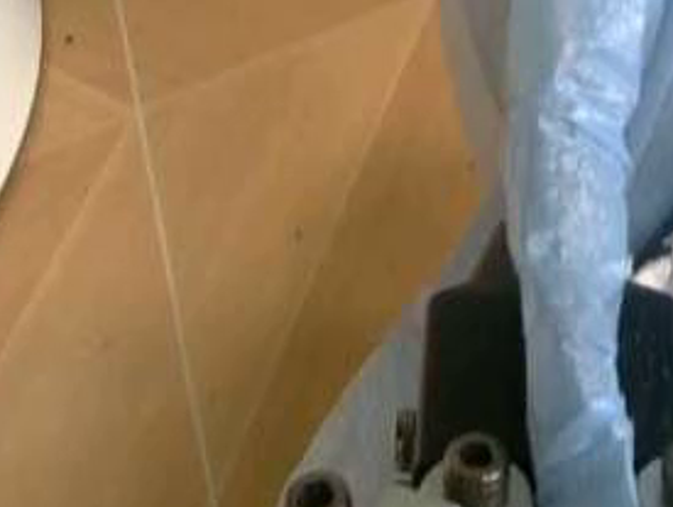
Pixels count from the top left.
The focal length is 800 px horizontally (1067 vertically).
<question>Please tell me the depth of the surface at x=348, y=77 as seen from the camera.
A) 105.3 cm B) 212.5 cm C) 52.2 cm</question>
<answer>C)</answer>
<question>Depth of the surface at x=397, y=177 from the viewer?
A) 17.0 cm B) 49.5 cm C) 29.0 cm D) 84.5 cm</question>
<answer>B)</answer>
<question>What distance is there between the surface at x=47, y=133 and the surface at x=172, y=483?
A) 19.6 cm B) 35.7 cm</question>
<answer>A)</answer>
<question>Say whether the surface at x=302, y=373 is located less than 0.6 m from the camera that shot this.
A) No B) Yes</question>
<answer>B)</answer>
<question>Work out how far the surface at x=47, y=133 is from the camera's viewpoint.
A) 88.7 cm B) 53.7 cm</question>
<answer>B)</answer>
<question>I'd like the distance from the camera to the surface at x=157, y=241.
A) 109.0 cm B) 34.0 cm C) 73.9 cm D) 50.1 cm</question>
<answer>D)</answer>
